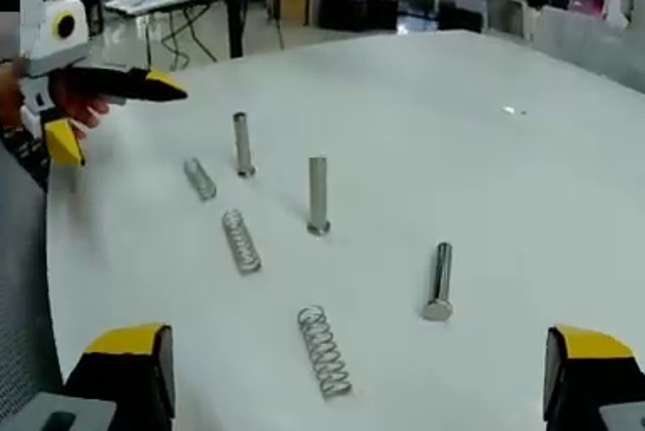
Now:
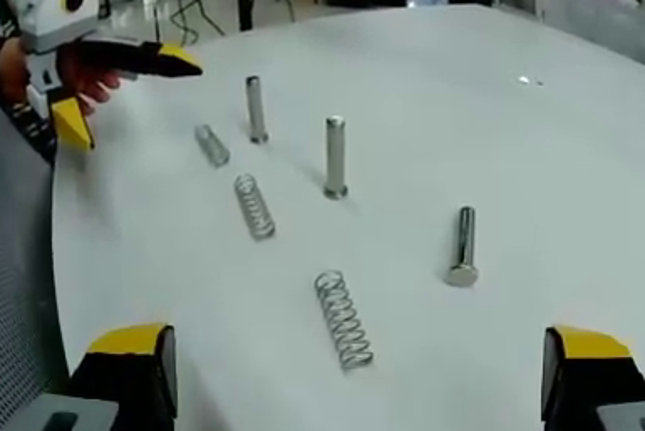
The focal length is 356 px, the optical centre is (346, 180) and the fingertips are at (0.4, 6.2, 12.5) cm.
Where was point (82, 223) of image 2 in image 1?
[74, 245]
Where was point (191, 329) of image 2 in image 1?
[183, 351]
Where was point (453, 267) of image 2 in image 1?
[429, 302]
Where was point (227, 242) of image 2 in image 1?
[214, 275]
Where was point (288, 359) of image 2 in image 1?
[273, 389]
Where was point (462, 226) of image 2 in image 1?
[439, 262]
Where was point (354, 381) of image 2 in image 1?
[335, 409]
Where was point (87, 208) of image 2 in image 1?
[78, 230]
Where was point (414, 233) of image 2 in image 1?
[394, 268]
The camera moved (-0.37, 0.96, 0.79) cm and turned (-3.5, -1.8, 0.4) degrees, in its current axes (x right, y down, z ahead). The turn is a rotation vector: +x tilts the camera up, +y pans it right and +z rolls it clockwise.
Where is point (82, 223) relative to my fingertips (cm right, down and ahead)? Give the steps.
Match in image 1: (74, 245)
Lens distortion: too large to triangulate
Depth by eye ~ 22.1 cm
Right of the camera ~ -20.5 cm
Down from the camera ~ 3.4 cm
Offset = (right, down, depth) - fingertips = (-20.5, 3.4, 22.1) - (0.4, 6.2, 12.5) = (-20.9, -2.8, 9.6) cm
Would closing now pinch that exact spot? no
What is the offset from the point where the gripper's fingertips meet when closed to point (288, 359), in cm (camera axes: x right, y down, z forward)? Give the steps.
Match in image 1: (273, 389)
Lens distortion: too large to triangulate
Depth by eye ~ 15.2 cm
Right of the camera ~ -2.7 cm
Down from the camera ~ 8.5 cm
Offset = (right, down, depth) - fingertips = (-2.7, 8.5, 15.2) - (0.4, 6.2, 12.5) = (-3.1, 2.3, 2.7) cm
Would closing now pinch that exact spot? no
